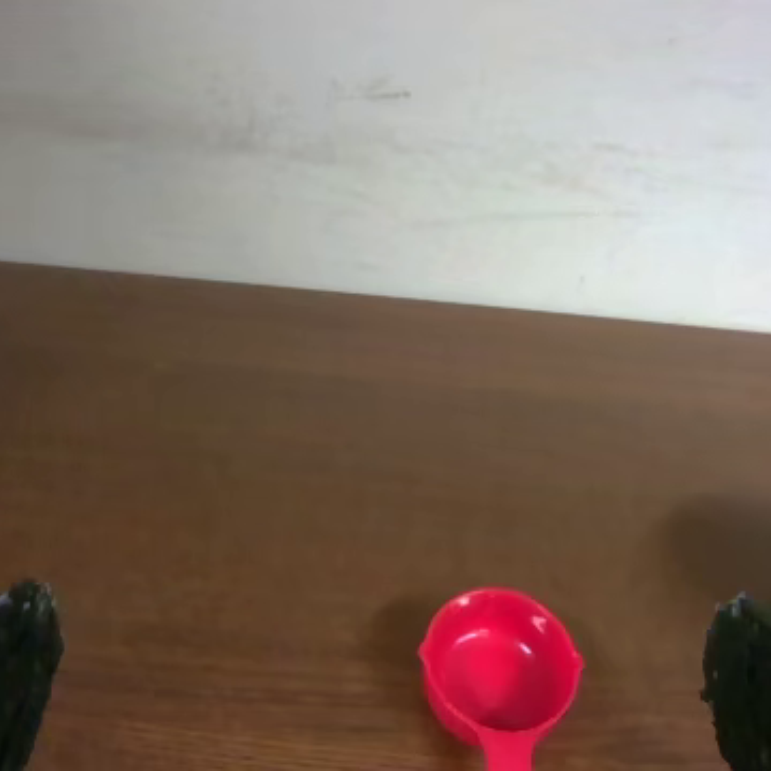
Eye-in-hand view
Quick one: depth of the scoop @ column 502, row 656?
1: 459mm
2: 723mm
3: 292mm
4: 1139mm
3
Give the lateral move that would center the gripper on the scoop @ column 502, row 656.
1: 45mm left
2: 45mm right
2
The scoop @ column 502, row 656: how far above or below the gripper axis, as the wrist camera sees it?
1: 158mm up
2: 158mm down
2
